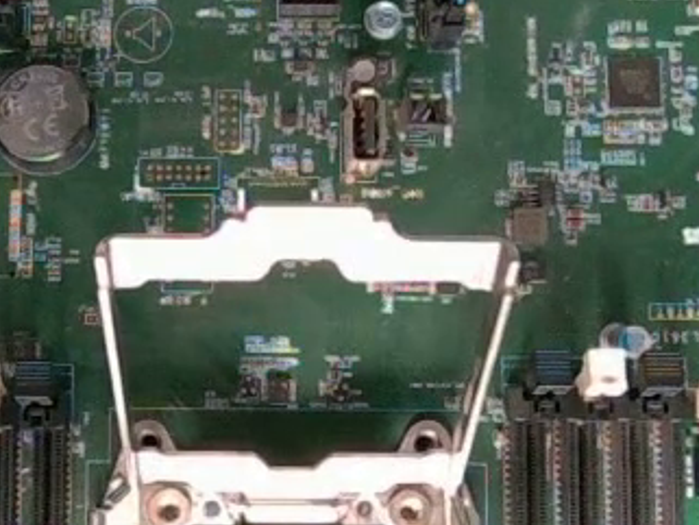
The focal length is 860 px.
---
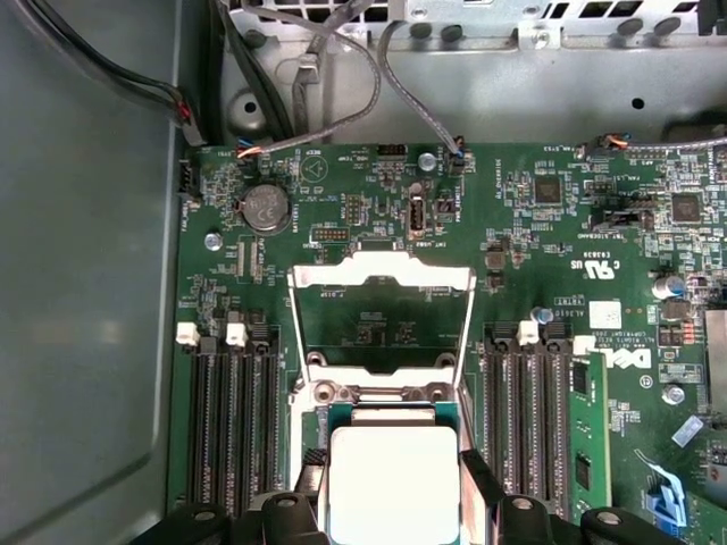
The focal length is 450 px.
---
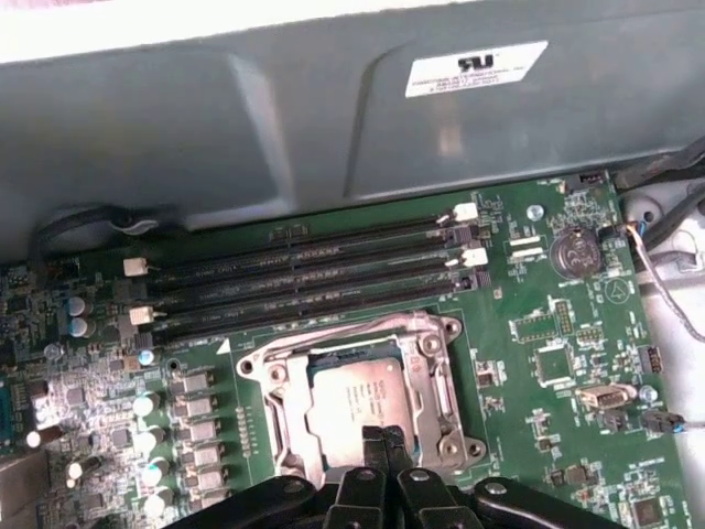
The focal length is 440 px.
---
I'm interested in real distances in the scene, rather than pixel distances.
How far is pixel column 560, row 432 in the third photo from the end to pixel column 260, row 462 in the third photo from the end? ~2.3 in
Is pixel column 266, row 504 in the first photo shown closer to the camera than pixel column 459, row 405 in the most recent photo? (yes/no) Yes
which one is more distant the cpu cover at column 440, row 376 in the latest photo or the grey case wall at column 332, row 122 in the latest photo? The cpu cover
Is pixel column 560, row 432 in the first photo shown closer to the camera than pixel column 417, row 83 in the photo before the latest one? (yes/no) Yes
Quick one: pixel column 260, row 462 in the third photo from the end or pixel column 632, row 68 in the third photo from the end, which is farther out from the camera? Pixel column 632, row 68 in the third photo from the end
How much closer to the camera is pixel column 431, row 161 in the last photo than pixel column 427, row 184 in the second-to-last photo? 1.3 in
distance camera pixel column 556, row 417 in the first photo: ~6.6 in
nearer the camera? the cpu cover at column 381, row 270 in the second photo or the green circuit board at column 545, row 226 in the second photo The cpu cover
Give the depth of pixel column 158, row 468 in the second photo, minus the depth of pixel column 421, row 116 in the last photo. 2.5 in
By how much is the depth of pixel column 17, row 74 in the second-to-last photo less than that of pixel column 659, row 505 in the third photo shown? 3.4 in
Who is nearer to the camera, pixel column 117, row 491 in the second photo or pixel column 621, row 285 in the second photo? Pixel column 117, row 491 in the second photo
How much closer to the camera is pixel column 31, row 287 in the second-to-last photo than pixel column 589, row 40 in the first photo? 2.7 in
